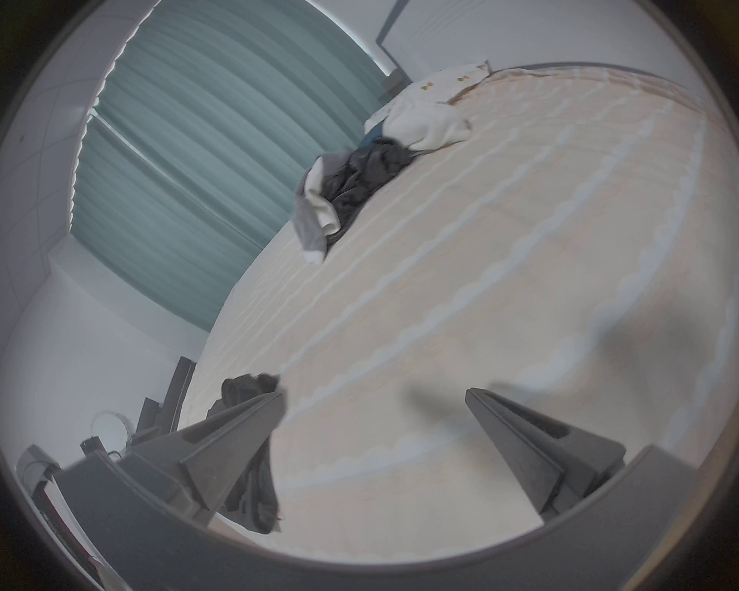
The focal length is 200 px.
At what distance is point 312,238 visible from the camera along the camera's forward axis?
381mm

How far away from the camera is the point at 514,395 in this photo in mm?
89

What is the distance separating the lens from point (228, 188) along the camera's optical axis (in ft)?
4.211

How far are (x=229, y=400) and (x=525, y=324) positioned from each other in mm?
345

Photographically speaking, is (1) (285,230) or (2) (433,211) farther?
(1) (285,230)

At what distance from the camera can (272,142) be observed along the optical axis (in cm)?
115.0

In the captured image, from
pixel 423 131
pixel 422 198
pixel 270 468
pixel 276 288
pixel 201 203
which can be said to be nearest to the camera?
pixel 270 468

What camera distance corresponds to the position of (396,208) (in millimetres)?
296

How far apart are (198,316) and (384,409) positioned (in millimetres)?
2929

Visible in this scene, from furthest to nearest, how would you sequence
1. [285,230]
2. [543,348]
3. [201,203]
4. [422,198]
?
[201,203]
[285,230]
[422,198]
[543,348]

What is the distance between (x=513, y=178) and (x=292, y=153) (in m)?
1.599

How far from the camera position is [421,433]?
111 millimetres

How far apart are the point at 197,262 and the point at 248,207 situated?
2.829 feet

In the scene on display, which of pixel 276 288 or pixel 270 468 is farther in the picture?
pixel 276 288

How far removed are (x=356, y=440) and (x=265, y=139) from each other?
1.767 meters

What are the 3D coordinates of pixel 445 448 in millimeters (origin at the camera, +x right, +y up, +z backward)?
(45, -90, -97)

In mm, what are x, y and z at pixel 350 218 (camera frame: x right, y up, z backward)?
(-38, 154, -383)

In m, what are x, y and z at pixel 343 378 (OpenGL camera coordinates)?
(-0.025, -0.079, -0.183)

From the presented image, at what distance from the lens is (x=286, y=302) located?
392mm

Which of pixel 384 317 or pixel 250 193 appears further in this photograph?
pixel 250 193

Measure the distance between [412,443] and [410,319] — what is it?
9.5 centimetres

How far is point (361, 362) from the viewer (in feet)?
0.588

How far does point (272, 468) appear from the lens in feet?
0.559
